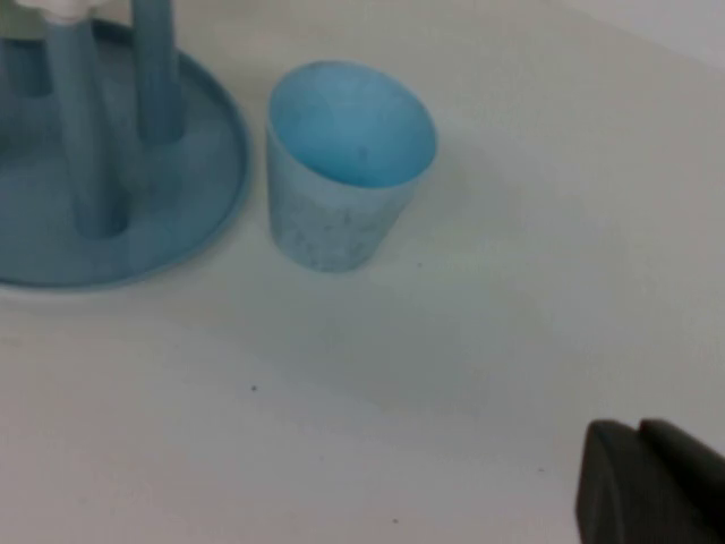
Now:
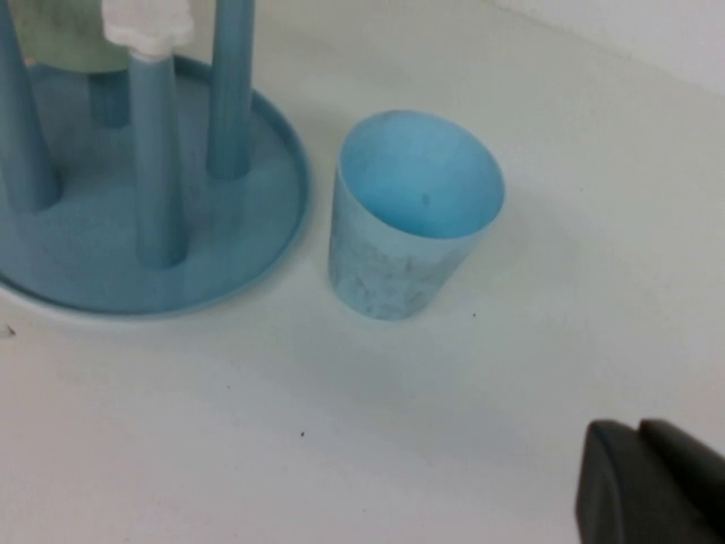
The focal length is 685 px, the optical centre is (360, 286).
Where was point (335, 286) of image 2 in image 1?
[279, 243]
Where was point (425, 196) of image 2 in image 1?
[360, 147]
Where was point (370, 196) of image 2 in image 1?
[306, 151]
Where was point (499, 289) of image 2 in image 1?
[440, 235]
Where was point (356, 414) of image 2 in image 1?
[308, 365]
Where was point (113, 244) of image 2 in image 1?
[50, 216]
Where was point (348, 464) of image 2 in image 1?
[303, 413]
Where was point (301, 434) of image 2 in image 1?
[256, 389]
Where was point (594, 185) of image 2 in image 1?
[527, 127]
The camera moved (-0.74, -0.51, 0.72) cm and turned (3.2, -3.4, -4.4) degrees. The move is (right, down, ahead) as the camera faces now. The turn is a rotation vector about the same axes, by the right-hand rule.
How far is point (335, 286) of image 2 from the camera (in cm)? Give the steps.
Match in image 1: (279, 243)
Lens distortion: small
Without the rotation = (279, 243) rotated by (-3.2, 3.4, 4.4) degrees = (322, 277)
Disparity in x = 322 - 335 = -13 px
Pixels from centre = 322 - 360 = -38 px
Depth = (focal length * move right - pixels from centre * move ahead) / disparity = (685 * (-0.74) - (-38) * 0.72) / (-13) = (-506.9 - (-27.36)) / (-13) = -479.54 / (-13) = 36.9 cm
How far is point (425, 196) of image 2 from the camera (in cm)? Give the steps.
Match in image 1: (360, 147)
Lens distortion: small
Without the rotation = (360, 147) rotated by (-3.2, 3.4, 4.4) degrees = (410, 188)
Disparity in x = 410 - 425 = -15 px
Pixels from centre = 410 - 360 = 50 px
Depth = (focal length * move right - pixels from centre * move ahead) / disparity = (685 * (-0.74) - 50 * 0.72) / (-15) = (-506.9 - 36) / (-15) = -542.9 / (-15) = 36.2 cm
